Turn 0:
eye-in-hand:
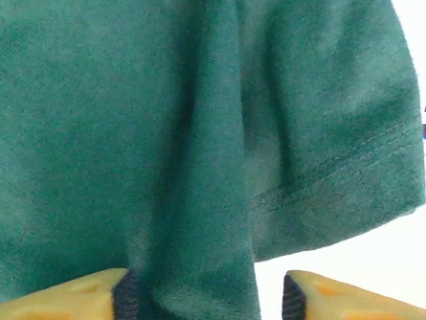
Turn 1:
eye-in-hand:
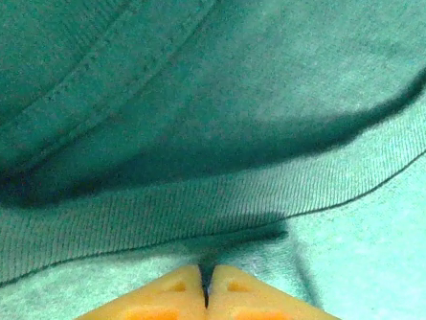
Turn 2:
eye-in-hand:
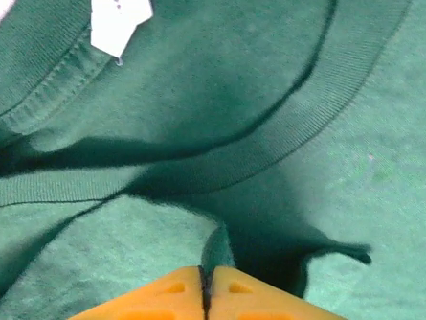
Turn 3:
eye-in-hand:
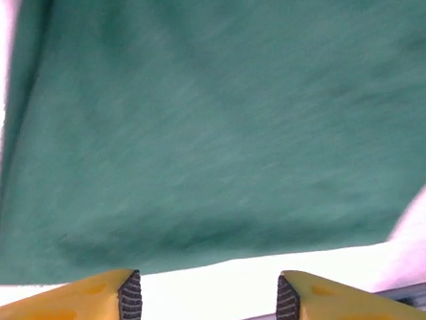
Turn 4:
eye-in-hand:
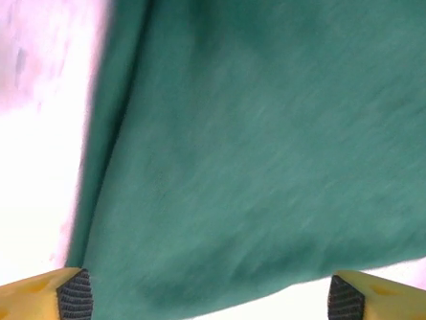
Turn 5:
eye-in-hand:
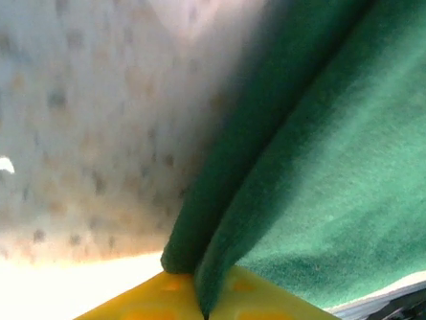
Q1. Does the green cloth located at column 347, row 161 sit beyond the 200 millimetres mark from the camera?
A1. Nope

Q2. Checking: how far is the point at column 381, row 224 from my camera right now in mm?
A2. 127

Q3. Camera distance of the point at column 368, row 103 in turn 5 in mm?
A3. 65

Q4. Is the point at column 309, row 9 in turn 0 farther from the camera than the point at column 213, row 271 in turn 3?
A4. Nope

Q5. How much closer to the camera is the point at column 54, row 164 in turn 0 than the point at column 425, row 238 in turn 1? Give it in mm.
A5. 43

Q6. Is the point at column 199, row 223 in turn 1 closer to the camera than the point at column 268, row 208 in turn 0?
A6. Yep

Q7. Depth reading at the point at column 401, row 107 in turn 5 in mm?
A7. 82

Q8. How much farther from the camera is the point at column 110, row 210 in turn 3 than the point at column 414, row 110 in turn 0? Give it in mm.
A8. 78

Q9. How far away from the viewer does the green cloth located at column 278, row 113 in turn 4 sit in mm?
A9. 165

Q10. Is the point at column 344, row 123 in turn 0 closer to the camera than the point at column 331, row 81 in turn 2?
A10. Yep

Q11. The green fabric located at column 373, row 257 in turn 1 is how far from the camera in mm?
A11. 134

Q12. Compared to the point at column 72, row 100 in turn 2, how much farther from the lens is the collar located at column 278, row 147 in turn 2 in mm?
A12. 31

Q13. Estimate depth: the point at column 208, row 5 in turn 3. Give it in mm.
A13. 148

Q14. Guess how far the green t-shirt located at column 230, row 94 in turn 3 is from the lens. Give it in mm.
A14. 183

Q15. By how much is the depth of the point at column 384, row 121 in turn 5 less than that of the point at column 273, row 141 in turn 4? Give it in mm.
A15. 90

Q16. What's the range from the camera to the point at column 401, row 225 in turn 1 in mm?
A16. 130

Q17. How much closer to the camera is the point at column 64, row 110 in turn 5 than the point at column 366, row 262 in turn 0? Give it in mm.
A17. 165

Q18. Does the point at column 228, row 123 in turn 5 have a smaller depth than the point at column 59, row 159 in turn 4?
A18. Yep

